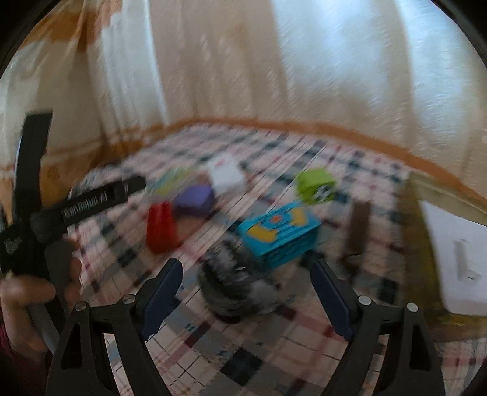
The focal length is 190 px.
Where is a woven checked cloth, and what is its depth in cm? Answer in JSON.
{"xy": [288, 352], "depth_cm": 10.2}
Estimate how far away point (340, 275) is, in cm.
14.5
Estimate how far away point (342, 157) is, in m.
0.309
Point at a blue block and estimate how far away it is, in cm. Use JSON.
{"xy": [278, 237], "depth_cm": 14.9}
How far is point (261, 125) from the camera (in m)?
0.439
